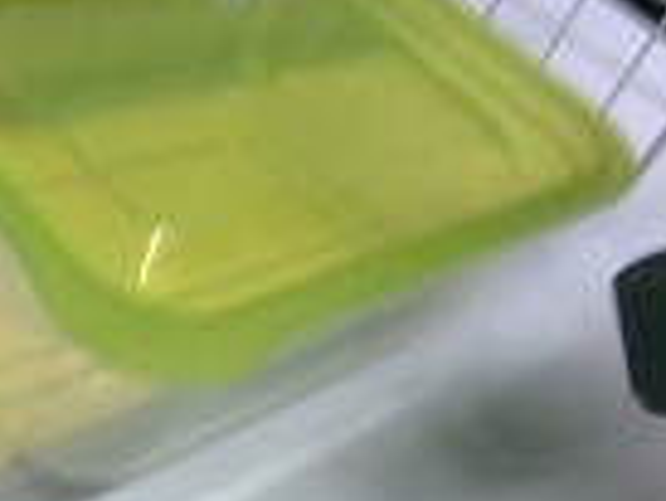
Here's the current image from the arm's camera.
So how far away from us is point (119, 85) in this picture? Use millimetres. The depth of point (119, 85) is 258 millimetres.
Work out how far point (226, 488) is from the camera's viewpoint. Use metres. From the viewpoint of this photo, point (226, 488) is 0.199 metres away.
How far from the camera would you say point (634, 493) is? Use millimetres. In camera coordinates, point (634, 493) has a depth of 255 millimetres.
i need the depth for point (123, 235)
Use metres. From the viewpoint of this photo, point (123, 235) is 0.222 metres away.
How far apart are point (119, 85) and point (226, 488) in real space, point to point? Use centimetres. Measured point to point, point (119, 85) and point (226, 488) are 10.9 centimetres apart.
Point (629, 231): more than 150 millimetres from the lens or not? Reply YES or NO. YES.
